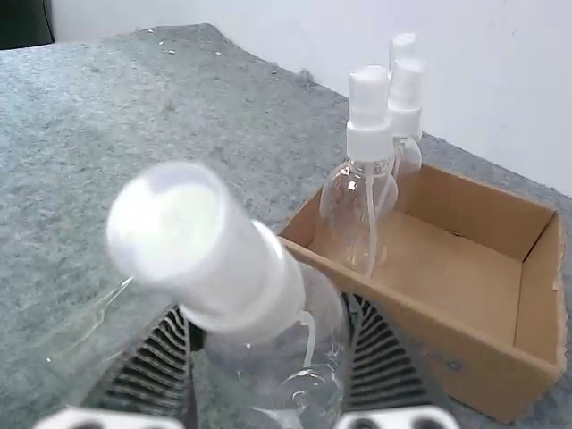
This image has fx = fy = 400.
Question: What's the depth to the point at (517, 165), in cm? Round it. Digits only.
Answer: 43

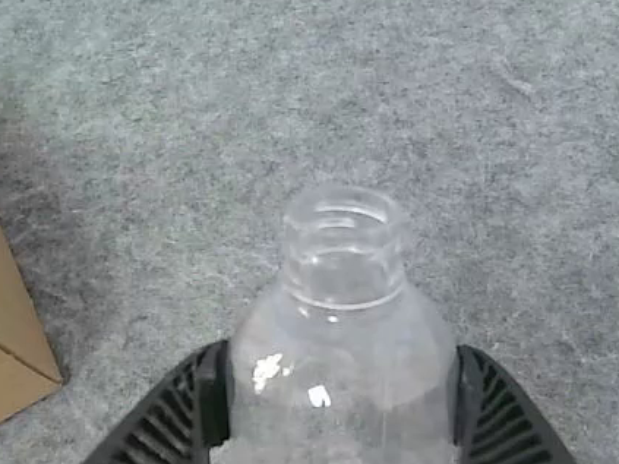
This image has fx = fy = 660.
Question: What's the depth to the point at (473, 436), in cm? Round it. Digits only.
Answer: 10

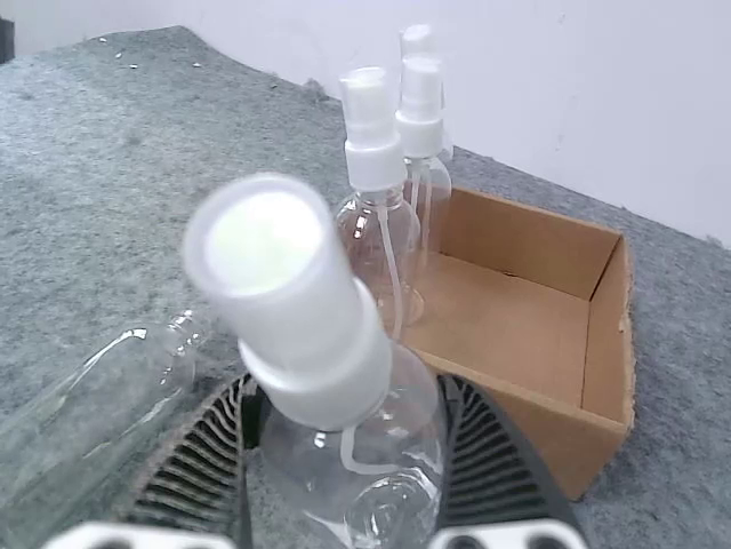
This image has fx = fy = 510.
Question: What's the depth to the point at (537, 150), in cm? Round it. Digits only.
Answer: 45

